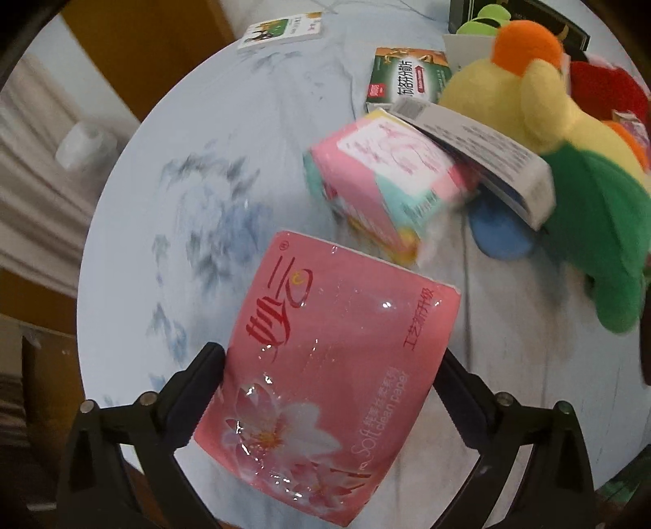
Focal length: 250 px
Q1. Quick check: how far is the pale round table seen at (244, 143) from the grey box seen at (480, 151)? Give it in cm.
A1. 21.4 centimetres

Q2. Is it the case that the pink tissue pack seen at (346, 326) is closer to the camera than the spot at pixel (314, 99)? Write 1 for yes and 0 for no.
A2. 1

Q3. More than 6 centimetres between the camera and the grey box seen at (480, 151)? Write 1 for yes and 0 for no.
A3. 1

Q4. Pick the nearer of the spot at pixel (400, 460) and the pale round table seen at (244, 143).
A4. the spot at pixel (400, 460)

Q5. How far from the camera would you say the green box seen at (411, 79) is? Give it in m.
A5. 0.179 metres

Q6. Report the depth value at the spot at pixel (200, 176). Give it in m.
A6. 0.216 metres

